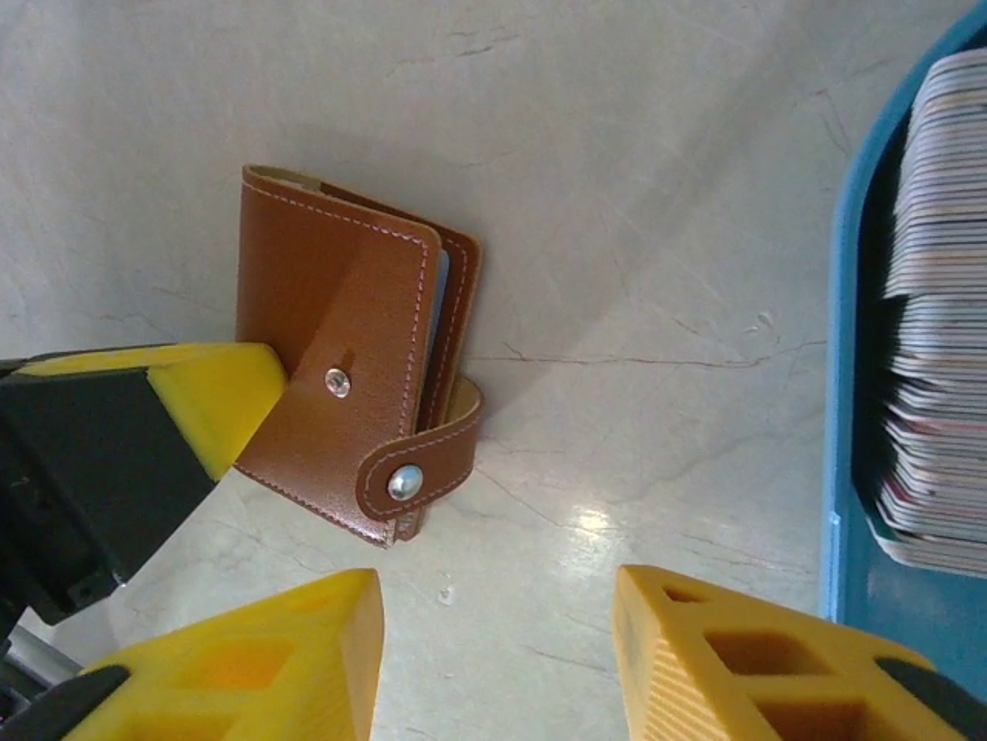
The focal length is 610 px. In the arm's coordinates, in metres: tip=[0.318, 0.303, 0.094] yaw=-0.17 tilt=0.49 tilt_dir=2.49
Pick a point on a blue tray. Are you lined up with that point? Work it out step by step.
Blue tray: pixel (930, 610)
Spot straight below the gripper: (622, 437)
Offset right in the picture ~ 0.072 m
Offset up in the picture ~ -0.030 m
Picture right, in the arm's axes = (cos(yaw), sin(yaw)) = (cos(-0.17), sin(-0.17)) = (0.986, -0.169)
Picture up, in the arm's axes = (-sin(yaw), cos(yaw)) = (0.169, 0.986)
Move = offset right * picture right + offset up * picture up = 0.072 * (0.986, -0.169) + (-0.030) * (0.169, 0.986) = (0.066, -0.042) m
Goal = tip + move = (0.318, 0.303) + (0.066, -0.042) = (0.384, 0.261) m
Distance to move = sqrt(0.066**2 + (-0.042)**2) = 0.078 m
Lined up (within 0.02 m)? 0.078 >= 0.02, so no
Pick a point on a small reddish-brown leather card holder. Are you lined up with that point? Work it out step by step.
Small reddish-brown leather card holder: pixel (358, 289)
Spot straight below the gripper: (622, 437)
Offset right in the picture ~ -0.069 m
Offset up in the picture ~ 0.040 m
Picture right, in the arm's axes = (cos(yaw), sin(yaw)) = (cos(-0.17), sin(-0.17)) = (0.986, -0.169)
Picture up, in the arm's axes = (-sin(yaw), cos(yaw)) = (0.169, 0.986)
Move = offset right * picture right + offset up * picture up = -0.069 * (0.986, -0.169) + 0.040 * (0.169, 0.986) = (-0.061, 0.051) m
Goal = tip + move = (0.318, 0.303) + (-0.061, 0.051) = (0.257, 0.354) m
Distance to move = sqrt((-0.061)**2 + 0.051**2) = 0.080 m
Lined up (within 0.02 m)? 0.080 >= 0.02, so no
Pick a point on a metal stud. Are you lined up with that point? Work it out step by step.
Metal stud: pixel (406, 482)
Spot straight below the gripper: (622, 437)
Offset right in the picture ~ -0.046 m
Offset up in the picture ~ -0.007 m
Picture right, in the arm's axes = (cos(yaw), sin(yaw)) = (cos(-0.17), sin(-0.17)) = (0.986, -0.169)
Picture up, in the arm's axes = (-sin(yaw), cos(yaw)) = (0.169, 0.986)
Move = offset right * picture right + offset up * picture up = -0.046 * (0.986, -0.169) + (-0.007) * (0.169, 0.986) = (-0.047, 0.001) m
Goal = tip + move = (0.318, 0.303) + (-0.047, 0.001) = (0.271, 0.304) m
Distance to move = sqrt((-0.047)**2 + 0.001**2) = 0.047 m
Lined up (within 0.02 m)? 0.047 >= 0.02, so no
